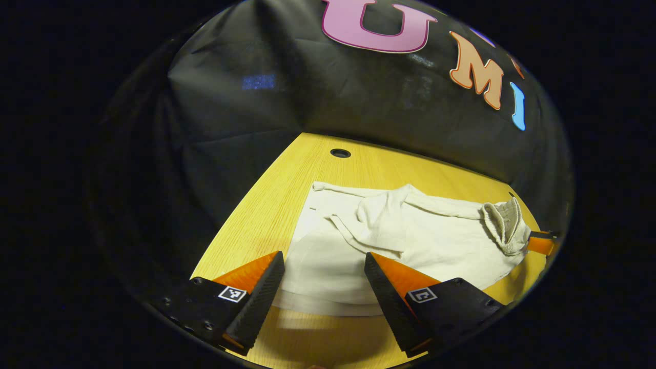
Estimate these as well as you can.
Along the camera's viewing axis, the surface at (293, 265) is 13.7 cm out.
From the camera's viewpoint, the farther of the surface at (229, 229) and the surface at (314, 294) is the surface at (229, 229).
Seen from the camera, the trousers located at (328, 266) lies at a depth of 14.0 cm.
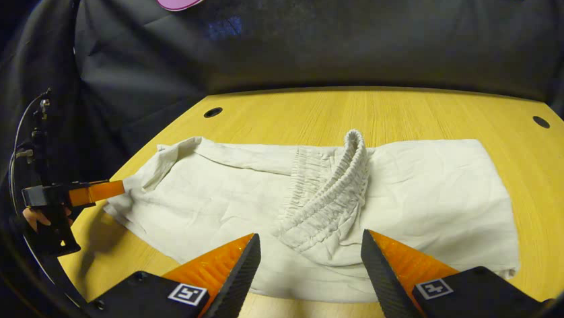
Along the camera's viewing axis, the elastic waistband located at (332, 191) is 18.3 cm out.
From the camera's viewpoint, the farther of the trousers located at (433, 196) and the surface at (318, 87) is the surface at (318, 87).
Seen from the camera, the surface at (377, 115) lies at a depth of 38.6 cm.
